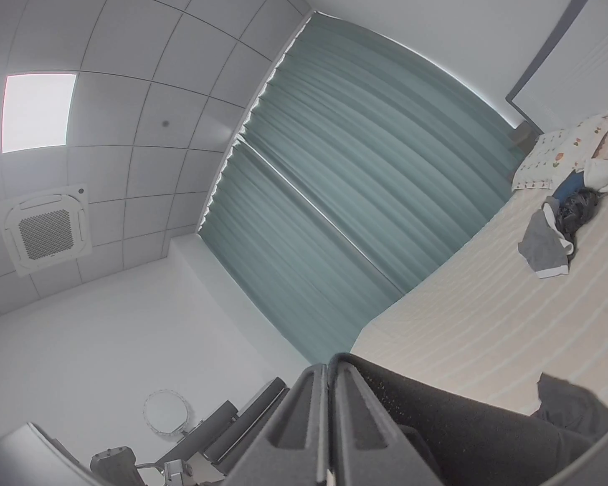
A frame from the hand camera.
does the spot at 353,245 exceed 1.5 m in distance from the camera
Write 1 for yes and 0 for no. 1
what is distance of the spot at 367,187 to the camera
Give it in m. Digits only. 1.86
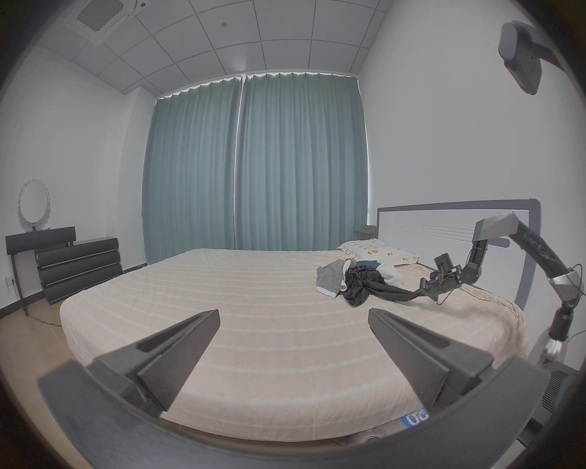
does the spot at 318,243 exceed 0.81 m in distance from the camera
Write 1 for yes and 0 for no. 1
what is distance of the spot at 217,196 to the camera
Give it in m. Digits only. 1.91
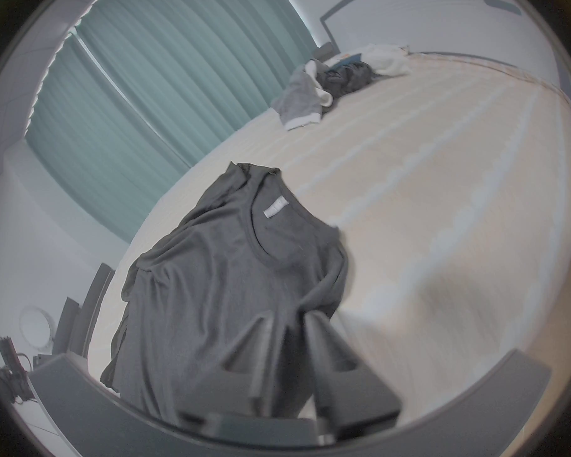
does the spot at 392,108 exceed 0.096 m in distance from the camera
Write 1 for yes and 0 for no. 1
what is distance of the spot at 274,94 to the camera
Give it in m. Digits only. 1.24
